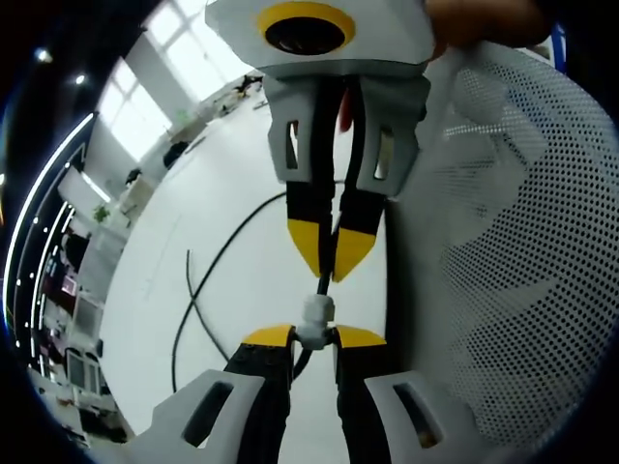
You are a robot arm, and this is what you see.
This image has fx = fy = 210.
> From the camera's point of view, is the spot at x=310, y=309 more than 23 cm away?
Nope
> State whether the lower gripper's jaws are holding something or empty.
The lower jaws are closed around a small white piece.
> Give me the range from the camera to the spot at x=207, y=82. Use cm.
161.5 cm
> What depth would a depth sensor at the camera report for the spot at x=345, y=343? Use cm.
8.5 cm
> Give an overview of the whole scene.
Two grippers with yellow-tipped jaws meet over a white table, working with a dark cable and a small white fitting. A pale perforated container stands on the right, and a bright room with large windows and strip lights stretches away on the left.
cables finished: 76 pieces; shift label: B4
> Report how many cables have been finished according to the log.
The log says 76 pieces have been finished.
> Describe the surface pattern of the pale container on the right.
It is covered in a grid of small dots or holes.
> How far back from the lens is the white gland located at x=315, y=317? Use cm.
11.0 cm
